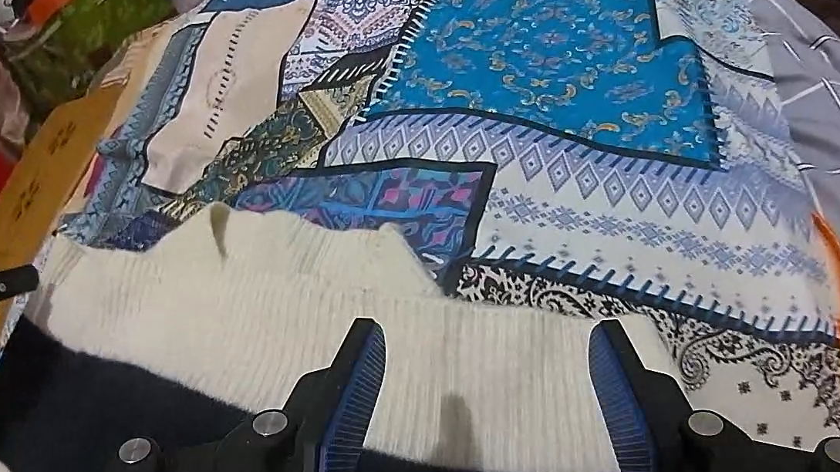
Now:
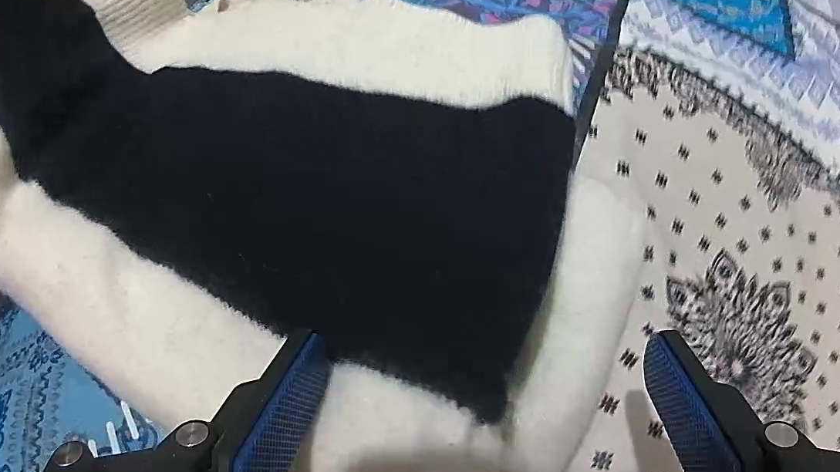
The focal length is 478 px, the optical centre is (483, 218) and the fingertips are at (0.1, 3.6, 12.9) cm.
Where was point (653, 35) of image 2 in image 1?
[527, 211]
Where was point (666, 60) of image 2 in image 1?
[523, 271]
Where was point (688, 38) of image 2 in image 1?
[575, 193]
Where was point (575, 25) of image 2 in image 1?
[429, 232]
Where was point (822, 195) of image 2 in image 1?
[740, 367]
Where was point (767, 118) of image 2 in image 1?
[666, 292]
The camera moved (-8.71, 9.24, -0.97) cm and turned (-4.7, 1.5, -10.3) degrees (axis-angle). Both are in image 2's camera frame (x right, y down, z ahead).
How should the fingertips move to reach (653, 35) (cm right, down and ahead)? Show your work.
Match in image 1: (527, 211)
Lens distortion: too large to triangulate
Depth ≈ 26.7 cm
Right of the camera ≈ 10.5 cm
Down from the camera ≈ -11.3 cm
From the fingertips = (right, down, depth) - fingertips = (10.5, -11.3, 26.7) - (0.1, 3.6, 12.9) = (10.4, -14.9, 13.8) cm
Between the fingers? no
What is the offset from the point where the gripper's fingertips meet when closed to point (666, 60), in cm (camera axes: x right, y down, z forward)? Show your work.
Match in image 1: (523, 271)
Lens distortion: too large to triangulate
Depth ≈ 23.4 cm
Right of the camera ≈ 9.8 cm
Down from the camera ≈ -8.5 cm
From the fingertips = (right, down, depth) - fingertips = (9.8, -8.5, 23.4) - (0.1, 3.6, 12.9) = (9.7, -12.1, 10.5) cm
Between the fingers? no
